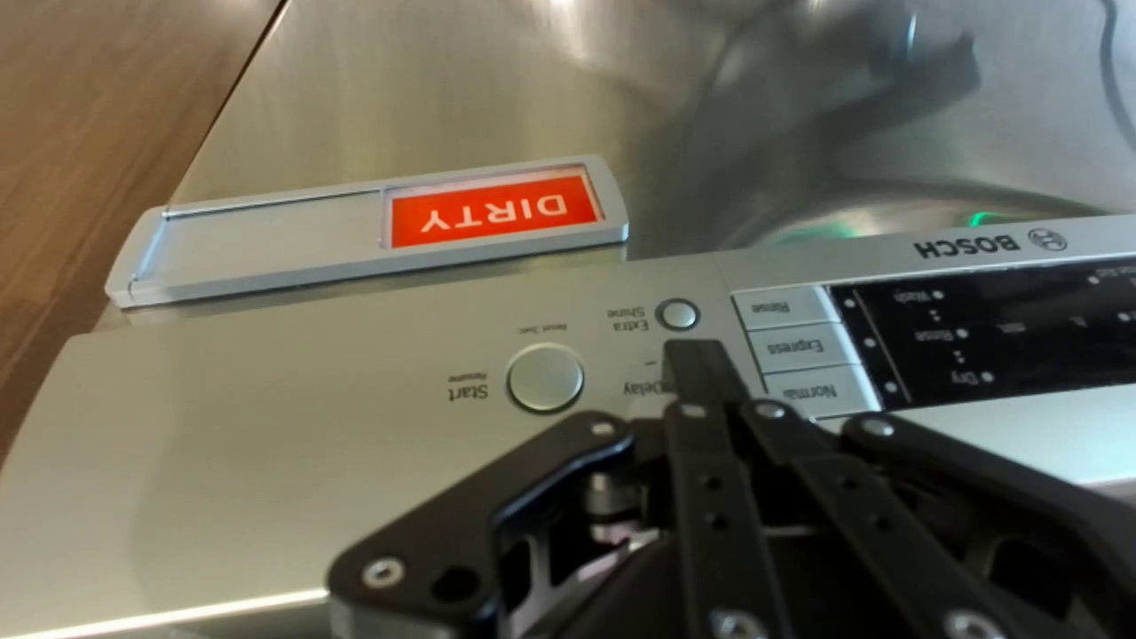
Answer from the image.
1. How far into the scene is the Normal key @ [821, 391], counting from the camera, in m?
0.178 m.
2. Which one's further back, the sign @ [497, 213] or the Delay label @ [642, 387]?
The sign.
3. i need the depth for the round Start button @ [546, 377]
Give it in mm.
182 mm.
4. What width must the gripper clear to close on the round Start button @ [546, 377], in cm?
2.1 cm.
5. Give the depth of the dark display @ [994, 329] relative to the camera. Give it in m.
0.192 m.
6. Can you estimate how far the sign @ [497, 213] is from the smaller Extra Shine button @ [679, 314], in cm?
8.6 cm.
